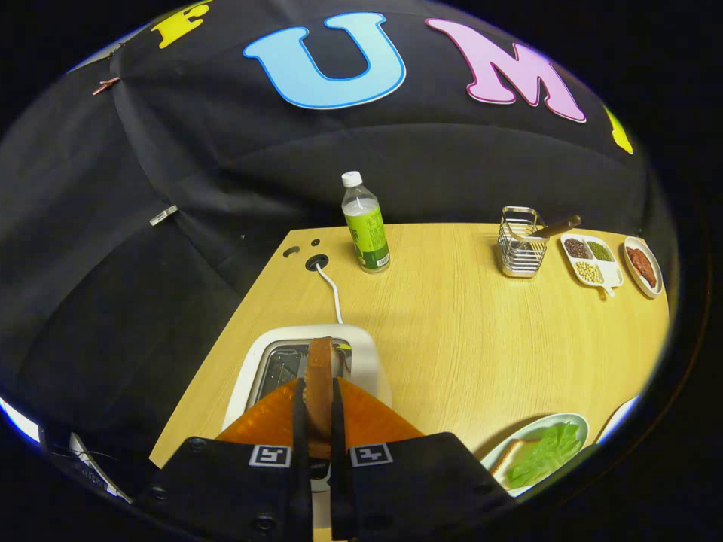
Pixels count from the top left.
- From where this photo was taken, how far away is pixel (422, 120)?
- Close to 40.5 cm.
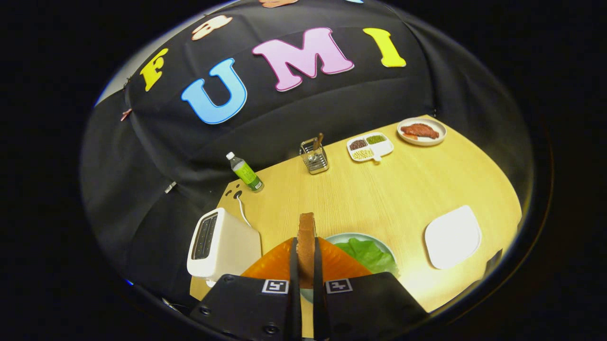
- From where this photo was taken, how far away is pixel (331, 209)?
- Close to 41.4 cm.
